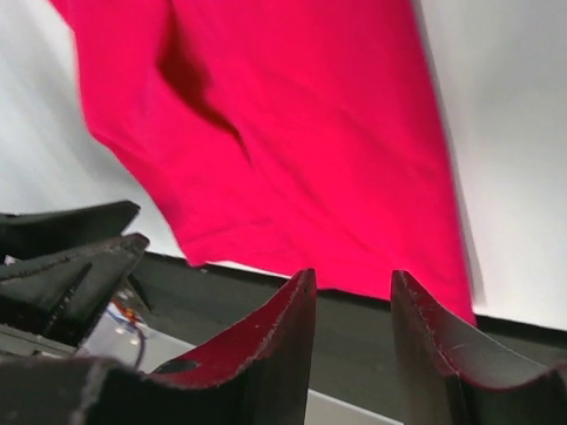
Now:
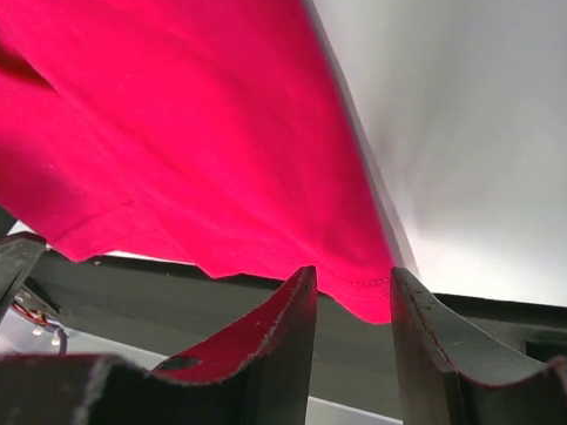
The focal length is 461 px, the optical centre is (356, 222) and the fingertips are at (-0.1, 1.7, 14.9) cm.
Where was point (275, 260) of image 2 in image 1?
[371, 278]
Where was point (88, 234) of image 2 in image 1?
[211, 243]
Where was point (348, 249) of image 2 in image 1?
[438, 272]
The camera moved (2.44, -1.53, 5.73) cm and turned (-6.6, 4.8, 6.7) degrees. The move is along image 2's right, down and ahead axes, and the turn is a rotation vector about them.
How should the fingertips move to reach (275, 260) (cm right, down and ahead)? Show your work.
Match in image 1: (371, 278)
Lens distortion: small
With the camera's turn undone = (371, 278) rotated by (6.6, -4.8, -6.7) degrees = (336, 225)
Parallax in x = 336 - 275 = 61 px
Pixels from centre = 336 - 356 = -20 px
Depth = (focal length · move right - pixels from centre · move ahead) / parallax = (461 · 2.44 - (-20) · 5.73) / 61 = (1124.84 - (-114.6)) / 61 = 1239.44 / 61 = 20.3 cm
Right of the camera = (x - centre x) · depth / focal length = (275 - 356) · 20.3 / 461 = -3.6 cm
Down from the camera = (y - centre y) · depth / focal length = (260 - 222) · 20.3 / 461 = 1.7 cm
From the fingertips = (right, down, depth) - fingertips = (-3.6, 1.7, 20.3) - (-0.1, 1.7, 14.9) = (-3.5, 0.0, 5.4) cm
Would closing now pinch that exact spot? no
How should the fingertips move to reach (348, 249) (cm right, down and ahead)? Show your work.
Match in image 1: (438, 272)
Lens distortion: small
With the camera's turn undone = (438, 272) rotated by (6.6, -4.8, -6.7) degrees = (400, 211)
Parallax in x = 400 - 348 = 52 px
Pixels from centre = 400 - 356 = 44 px
Depth = (focal length · move right - pixels from centre · move ahead) / parallax = (461 · 2.44 - 44 · 5.73) / 52 = (1124.84 - 252.12) / 52 = 872.72 / 52 = 16.8 cm
Right of the camera = (x - centre x) · depth / focal length = (348 - 356) · 16.8 / 461 = -0.3 cm
Down from the camera = (y - centre y) · depth / focal length = (249 - 222) · 16.8 / 461 = 1.0 cm
From the fingertips = (right, down, depth) - fingertips = (-0.3, 1.0, 16.8) - (-0.1, 1.7, 14.9) = (-0.2, -0.7, 1.9) cm
Would closing now pinch that exact spot? no
